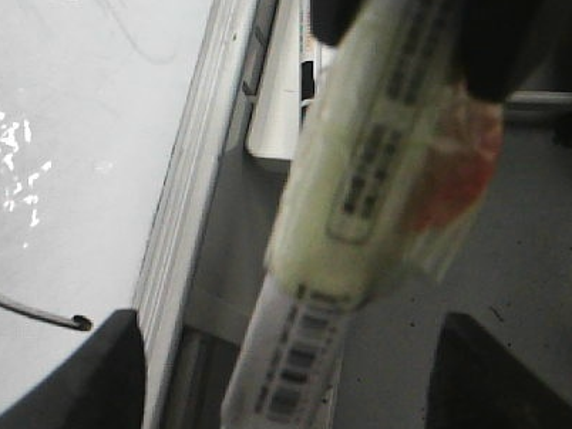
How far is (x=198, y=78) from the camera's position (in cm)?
29.0

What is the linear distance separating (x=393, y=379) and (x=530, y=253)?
281mm

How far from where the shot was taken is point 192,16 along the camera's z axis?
0.294m

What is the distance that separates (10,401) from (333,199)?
18.5 centimetres

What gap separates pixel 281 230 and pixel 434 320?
101.3 cm

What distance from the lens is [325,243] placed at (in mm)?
99

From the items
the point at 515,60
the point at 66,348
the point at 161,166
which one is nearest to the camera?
the point at 515,60

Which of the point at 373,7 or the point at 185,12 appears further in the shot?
the point at 185,12

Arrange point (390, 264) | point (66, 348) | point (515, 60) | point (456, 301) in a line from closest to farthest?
point (515, 60), point (390, 264), point (66, 348), point (456, 301)

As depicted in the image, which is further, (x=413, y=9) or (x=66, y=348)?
(x=66, y=348)

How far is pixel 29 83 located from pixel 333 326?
190 millimetres

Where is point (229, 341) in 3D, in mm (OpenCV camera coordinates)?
(-33, 75, 425)

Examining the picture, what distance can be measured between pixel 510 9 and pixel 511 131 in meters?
1.132

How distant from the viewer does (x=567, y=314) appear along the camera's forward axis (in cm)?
103.2

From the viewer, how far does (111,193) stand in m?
0.266

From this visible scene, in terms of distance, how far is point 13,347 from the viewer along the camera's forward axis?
242 millimetres

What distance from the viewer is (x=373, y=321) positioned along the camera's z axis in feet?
3.617

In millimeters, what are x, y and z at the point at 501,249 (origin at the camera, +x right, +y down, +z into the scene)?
(332, 53, 1090)

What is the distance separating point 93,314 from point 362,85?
0.193m

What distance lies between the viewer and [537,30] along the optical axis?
7.8cm

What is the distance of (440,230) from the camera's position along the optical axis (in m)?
0.106

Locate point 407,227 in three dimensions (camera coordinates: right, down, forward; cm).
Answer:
(1.7, 0.2, 9.9)
